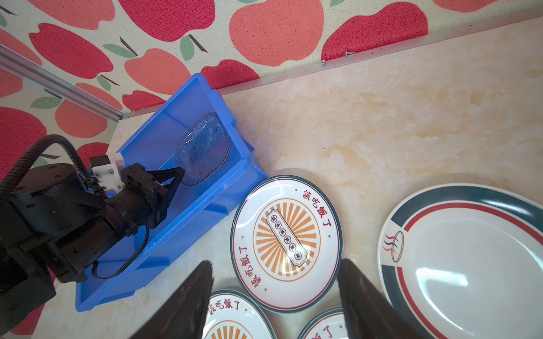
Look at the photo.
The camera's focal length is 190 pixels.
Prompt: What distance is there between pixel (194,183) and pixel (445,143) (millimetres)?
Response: 412

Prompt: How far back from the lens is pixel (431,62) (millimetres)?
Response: 297

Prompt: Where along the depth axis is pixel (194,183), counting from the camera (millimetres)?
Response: 376

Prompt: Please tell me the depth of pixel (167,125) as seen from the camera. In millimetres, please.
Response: 413

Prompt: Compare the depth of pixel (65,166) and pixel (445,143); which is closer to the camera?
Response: pixel (65,166)

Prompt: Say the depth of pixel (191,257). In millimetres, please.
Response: 361

